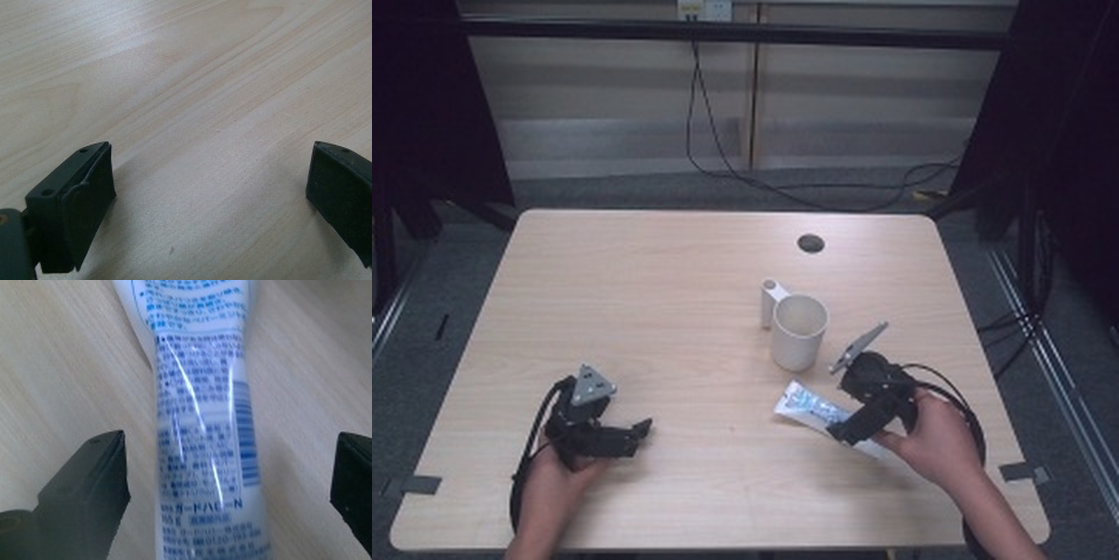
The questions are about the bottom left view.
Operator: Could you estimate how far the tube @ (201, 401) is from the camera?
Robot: 10.0 cm
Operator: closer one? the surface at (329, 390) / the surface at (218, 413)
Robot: the surface at (218, 413)
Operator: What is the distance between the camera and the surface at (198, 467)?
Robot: 9.5 cm
